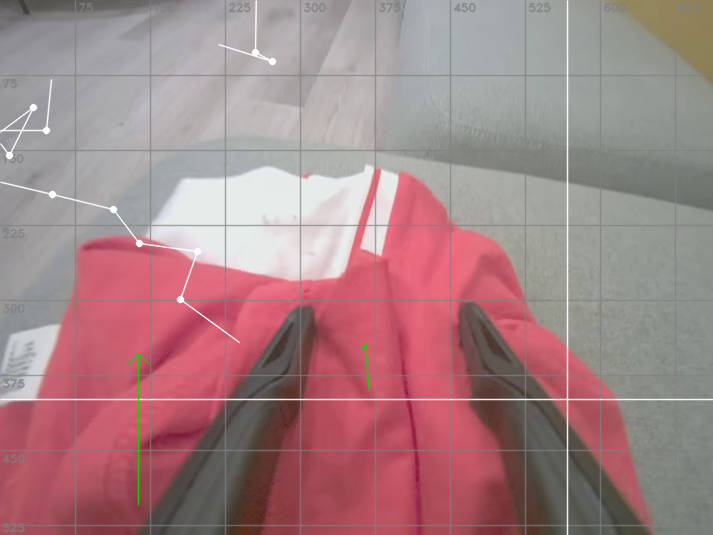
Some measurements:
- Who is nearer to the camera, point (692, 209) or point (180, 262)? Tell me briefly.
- Between point (692, 209) and point (180, 262), the one closer to the camera is point (180, 262).
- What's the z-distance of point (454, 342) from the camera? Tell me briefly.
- Along the camera's viewing axis, point (454, 342) is 0.102m out.
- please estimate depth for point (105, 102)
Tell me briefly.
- Point (105, 102) appears at a camera distance of 1.035m.
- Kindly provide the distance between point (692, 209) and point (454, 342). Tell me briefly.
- Point (454, 342) lies at a distance from point (692, 209) of about 0.342m.
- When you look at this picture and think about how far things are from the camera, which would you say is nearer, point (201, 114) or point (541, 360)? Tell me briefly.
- In the depth comparison of point (201, 114) and point (541, 360), the closer one is point (541, 360).
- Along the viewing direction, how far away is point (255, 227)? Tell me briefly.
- From the lens, point (255, 227) is about 0.140m away.
